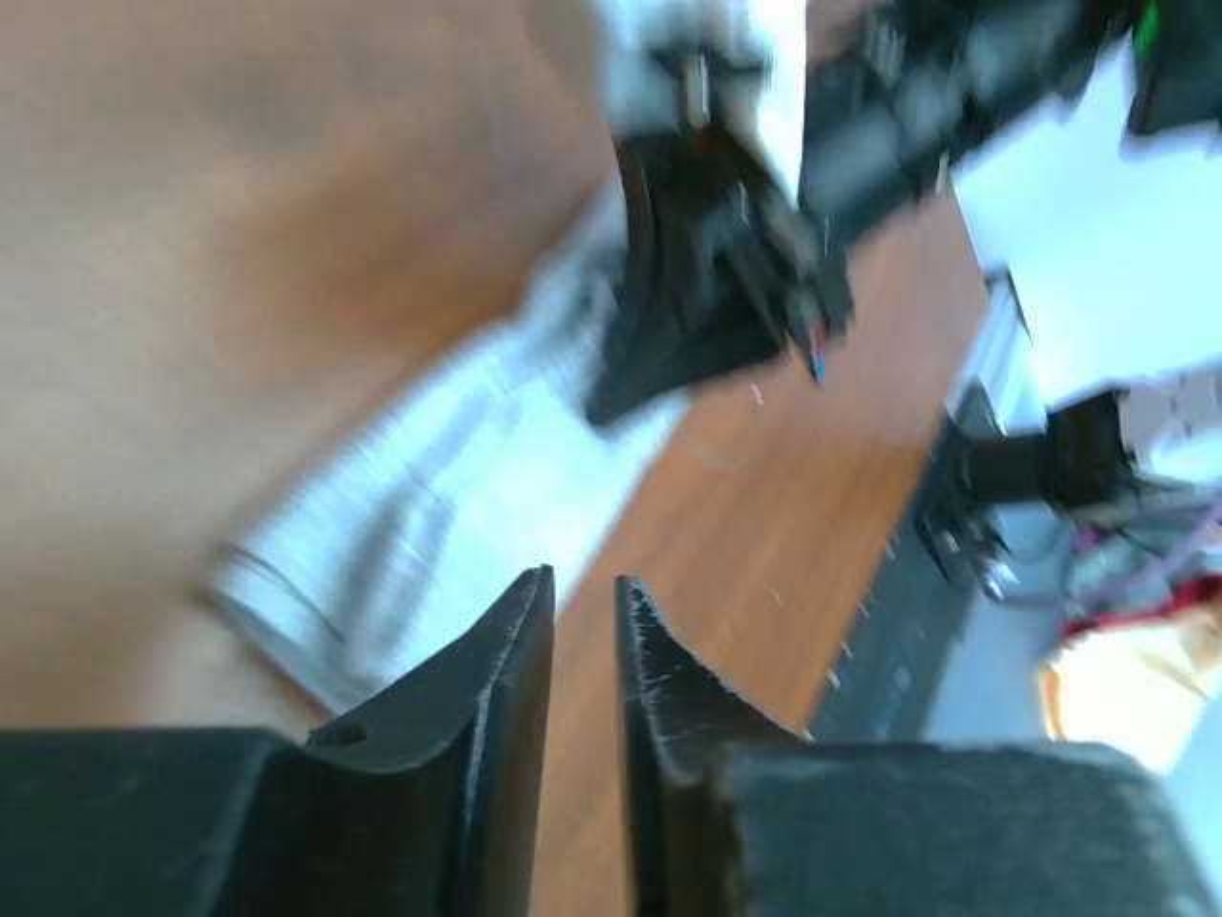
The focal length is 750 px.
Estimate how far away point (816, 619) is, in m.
0.431
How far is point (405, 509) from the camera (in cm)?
23.7
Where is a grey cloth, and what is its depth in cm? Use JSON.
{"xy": [482, 478], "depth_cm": 25.9}
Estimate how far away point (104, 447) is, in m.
0.187
